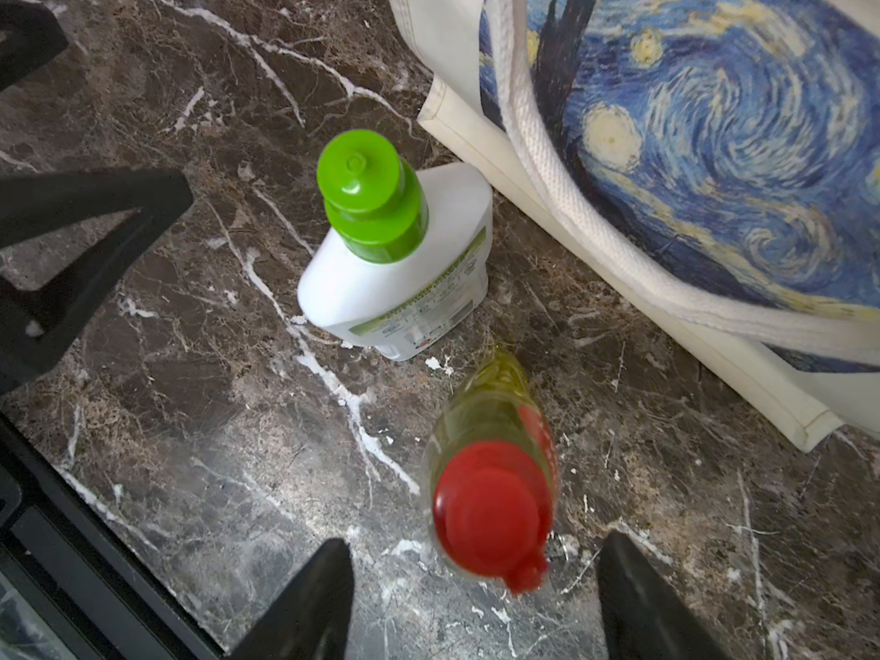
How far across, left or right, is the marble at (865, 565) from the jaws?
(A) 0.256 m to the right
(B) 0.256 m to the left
(A)
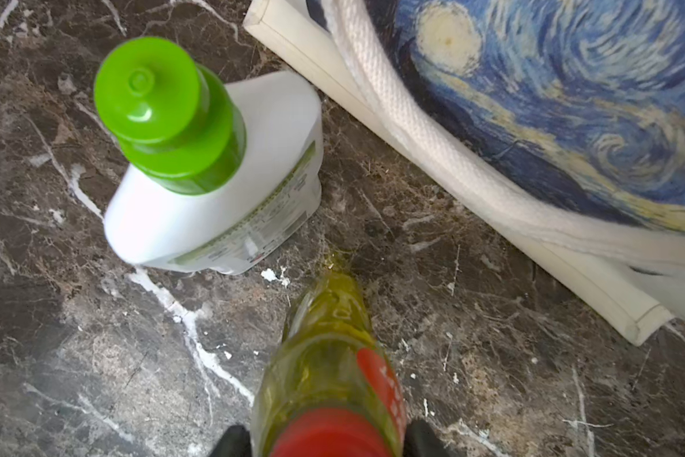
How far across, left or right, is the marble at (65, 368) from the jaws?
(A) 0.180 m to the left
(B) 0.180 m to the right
(A)
